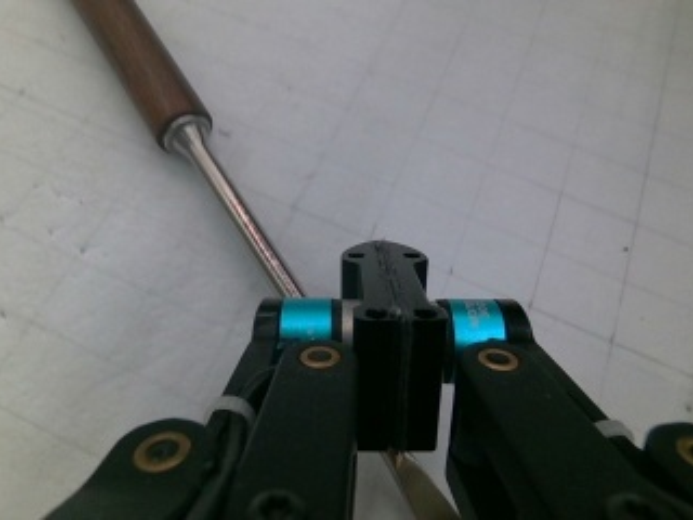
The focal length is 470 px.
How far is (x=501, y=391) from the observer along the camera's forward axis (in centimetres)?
6.1

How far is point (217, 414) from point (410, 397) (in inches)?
1.20

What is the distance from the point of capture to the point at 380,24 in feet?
0.541

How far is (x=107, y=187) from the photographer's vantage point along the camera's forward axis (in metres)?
0.133

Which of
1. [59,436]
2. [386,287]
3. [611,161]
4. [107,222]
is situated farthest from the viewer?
[611,161]

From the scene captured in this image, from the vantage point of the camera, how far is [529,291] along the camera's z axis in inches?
5.19

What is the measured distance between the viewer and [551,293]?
0.132 m

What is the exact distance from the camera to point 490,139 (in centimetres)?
15.0

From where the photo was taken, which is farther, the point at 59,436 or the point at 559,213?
the point at 559,213

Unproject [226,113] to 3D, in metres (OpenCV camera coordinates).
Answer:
(-0.038, -0.046, 0.146)

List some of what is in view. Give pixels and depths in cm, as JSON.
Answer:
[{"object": "shaft", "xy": [232, 206], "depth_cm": 12.7}]

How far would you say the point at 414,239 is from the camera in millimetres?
135

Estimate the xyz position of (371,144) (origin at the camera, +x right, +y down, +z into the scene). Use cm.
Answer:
(0.8, -3.6, 14.6)

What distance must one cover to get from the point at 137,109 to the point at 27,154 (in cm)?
3.6

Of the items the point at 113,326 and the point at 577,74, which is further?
the point at 577,74

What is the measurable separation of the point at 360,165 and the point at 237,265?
48 mm

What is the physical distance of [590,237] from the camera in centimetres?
14.0

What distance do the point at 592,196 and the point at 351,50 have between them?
9.1 cm
